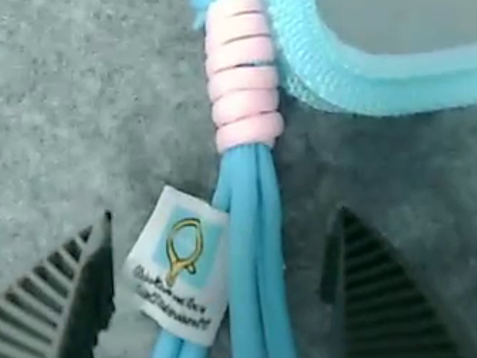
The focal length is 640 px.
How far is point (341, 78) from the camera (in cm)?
12.7
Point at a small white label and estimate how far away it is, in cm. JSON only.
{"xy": [175, 264], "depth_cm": 13.7}
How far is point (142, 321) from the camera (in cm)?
14.6
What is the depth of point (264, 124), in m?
0.136
